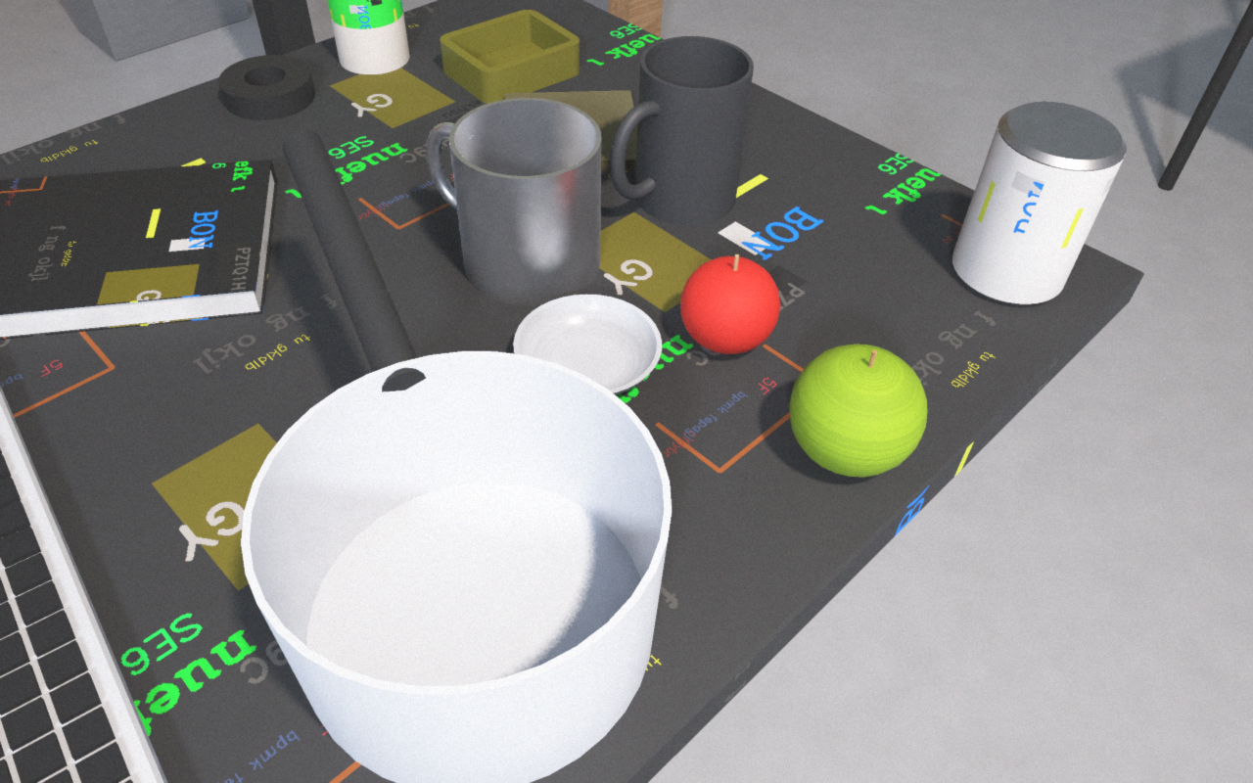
**What is the real-world size of the can located at (1036, 201) at its longest? Reply in plain English.**
It's about 4.9 inches long.

**Which is the far one, the bowl located at (592, 339) or the tray located at (508, 46)? Reply in plain English.**
The tray is the more distant one.

**When you look at this photo, can you tell me which of the two, the can located at (1036, 201) or the pot located at (455, 542), is positioned farther away from the camera that took it? Reply in plain English.**
It's the can.

**narrower than 7 inches, the can located at (1036, 201)? (yes/no)**
yes

